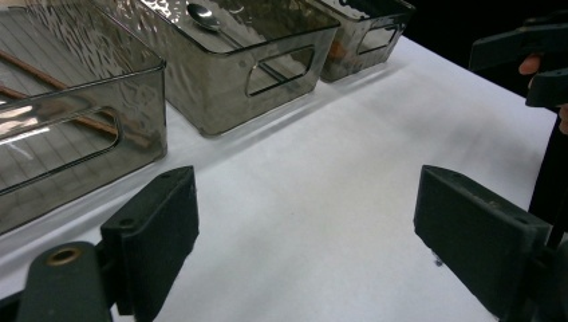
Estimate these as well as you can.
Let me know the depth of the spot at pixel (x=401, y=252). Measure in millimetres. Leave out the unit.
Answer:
209
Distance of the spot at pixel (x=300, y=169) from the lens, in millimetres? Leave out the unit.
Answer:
242
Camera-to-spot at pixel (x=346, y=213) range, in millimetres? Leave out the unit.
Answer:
222
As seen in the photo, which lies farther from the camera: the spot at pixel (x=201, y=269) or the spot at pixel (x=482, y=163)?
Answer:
spot at pixel (x=482, y=163)
